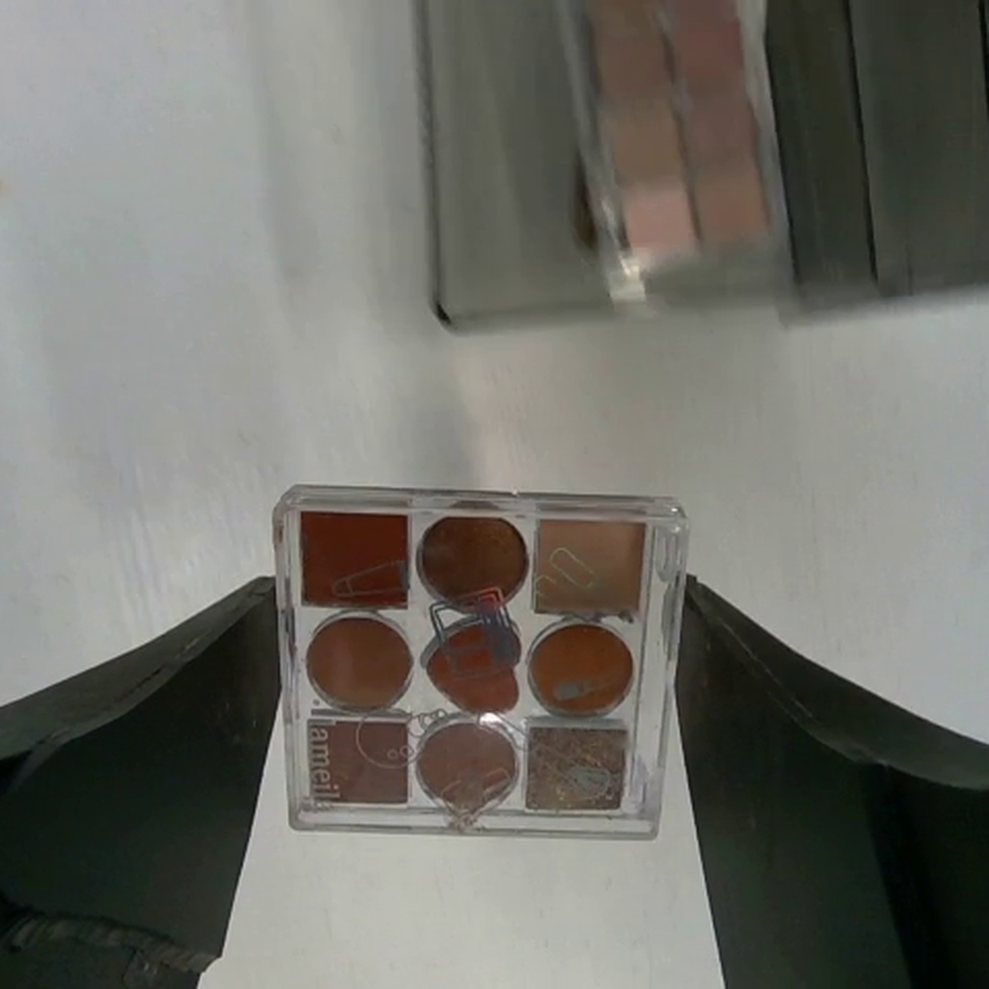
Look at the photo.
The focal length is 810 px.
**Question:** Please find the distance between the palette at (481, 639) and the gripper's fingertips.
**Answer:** 1.1 cm

